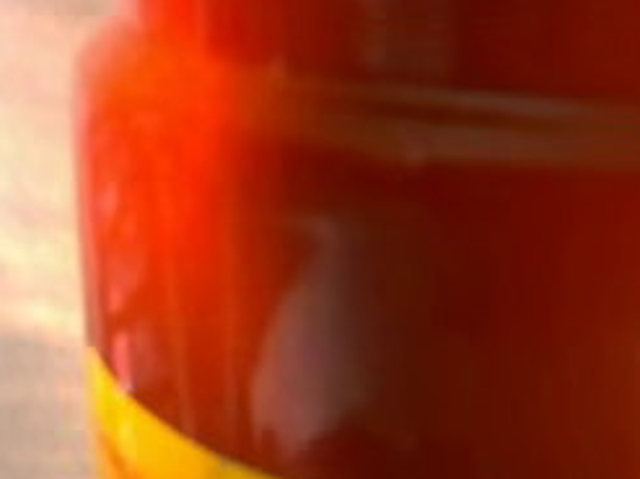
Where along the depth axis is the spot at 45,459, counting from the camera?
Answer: 38.7 centimetres
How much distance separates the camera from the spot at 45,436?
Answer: 38.8 centimetres
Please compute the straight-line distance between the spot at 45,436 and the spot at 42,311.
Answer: 5.5 centimetres
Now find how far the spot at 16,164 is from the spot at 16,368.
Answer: 8.9 centimetres
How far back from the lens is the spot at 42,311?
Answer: 39.4 centimetres
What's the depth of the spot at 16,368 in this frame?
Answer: 39.0 centimetres
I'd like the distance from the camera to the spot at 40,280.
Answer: 39.5 centimetres
